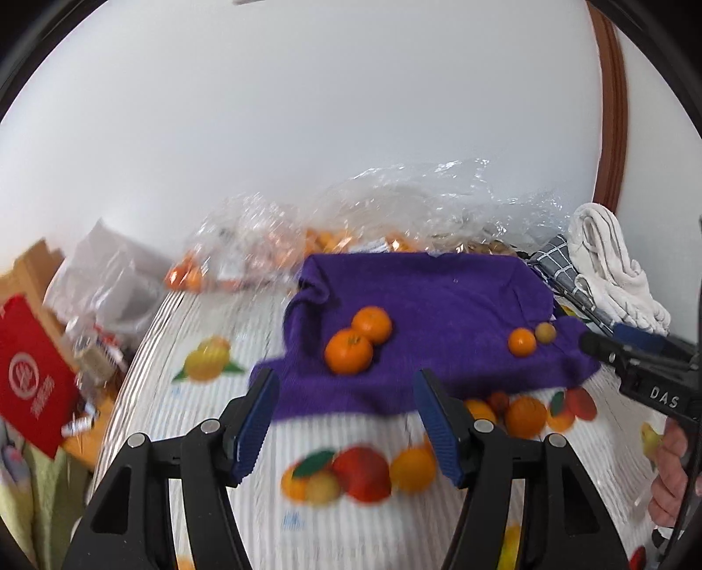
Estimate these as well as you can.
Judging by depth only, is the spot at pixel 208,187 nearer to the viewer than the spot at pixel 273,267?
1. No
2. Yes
1
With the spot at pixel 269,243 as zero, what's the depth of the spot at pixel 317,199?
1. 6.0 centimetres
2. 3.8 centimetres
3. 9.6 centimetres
1
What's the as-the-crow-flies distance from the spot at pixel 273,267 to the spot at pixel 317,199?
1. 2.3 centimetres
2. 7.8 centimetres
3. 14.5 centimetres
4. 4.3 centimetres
3
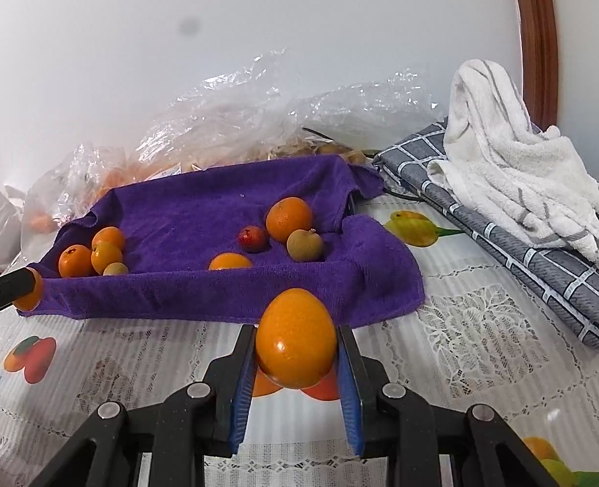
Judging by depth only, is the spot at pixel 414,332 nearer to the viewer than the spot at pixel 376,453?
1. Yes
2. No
2
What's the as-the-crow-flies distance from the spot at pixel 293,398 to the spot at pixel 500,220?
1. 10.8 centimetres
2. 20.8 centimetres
2
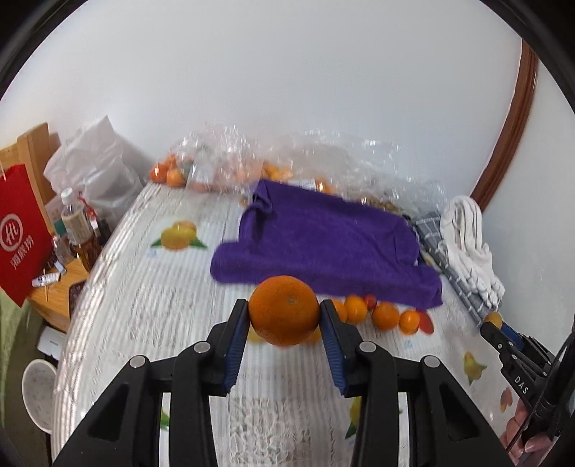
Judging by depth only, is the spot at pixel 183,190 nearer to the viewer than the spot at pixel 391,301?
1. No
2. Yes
1
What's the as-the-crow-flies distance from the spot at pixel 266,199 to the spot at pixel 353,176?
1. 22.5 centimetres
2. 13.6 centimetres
1
